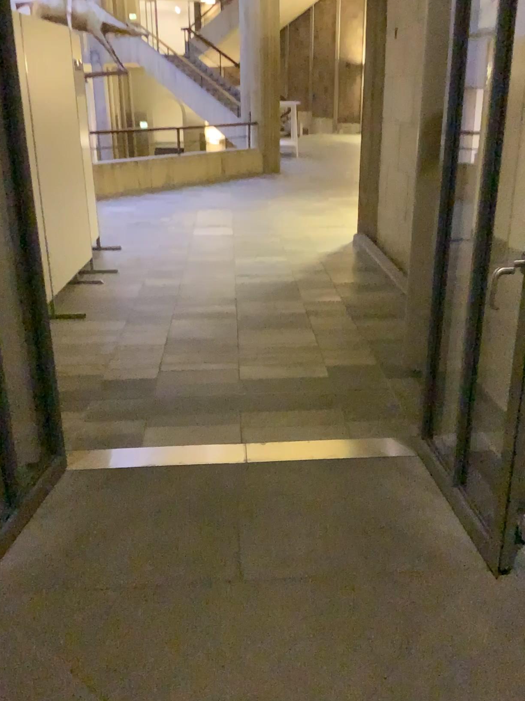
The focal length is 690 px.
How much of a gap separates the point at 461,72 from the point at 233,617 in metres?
1.92

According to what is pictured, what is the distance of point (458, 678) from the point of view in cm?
188

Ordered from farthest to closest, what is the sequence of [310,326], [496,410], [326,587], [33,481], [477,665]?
[310,326] > [33,481] > [496,410] > [326,587] > [477,665]

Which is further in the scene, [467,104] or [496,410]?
[496,410]

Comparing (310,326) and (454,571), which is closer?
(454,571)

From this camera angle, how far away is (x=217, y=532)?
2.50m

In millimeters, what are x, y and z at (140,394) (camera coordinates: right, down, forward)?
(-634, 226, 3574)

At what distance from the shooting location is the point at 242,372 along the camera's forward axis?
3.84 m

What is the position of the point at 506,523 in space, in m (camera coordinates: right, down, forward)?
(0.82, 0.58, 2.32)

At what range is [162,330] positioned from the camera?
4.50 m

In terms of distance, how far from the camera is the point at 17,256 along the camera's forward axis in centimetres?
257

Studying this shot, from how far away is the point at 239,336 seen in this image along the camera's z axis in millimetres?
4367

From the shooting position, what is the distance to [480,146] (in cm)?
218

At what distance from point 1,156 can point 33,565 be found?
4.65 feet

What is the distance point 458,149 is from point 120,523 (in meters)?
1.80

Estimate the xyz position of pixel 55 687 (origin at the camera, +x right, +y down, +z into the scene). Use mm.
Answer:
(-547, 893, 1872)

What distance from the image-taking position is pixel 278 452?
302 centimetres

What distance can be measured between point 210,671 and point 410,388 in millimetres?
2020

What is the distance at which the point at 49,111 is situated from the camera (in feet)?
14.7

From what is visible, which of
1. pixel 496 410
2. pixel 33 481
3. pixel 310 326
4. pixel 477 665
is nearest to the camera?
pixel 477 665

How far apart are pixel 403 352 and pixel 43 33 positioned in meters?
3.16

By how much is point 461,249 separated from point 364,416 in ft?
3.67

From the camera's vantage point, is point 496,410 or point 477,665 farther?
point 496,410
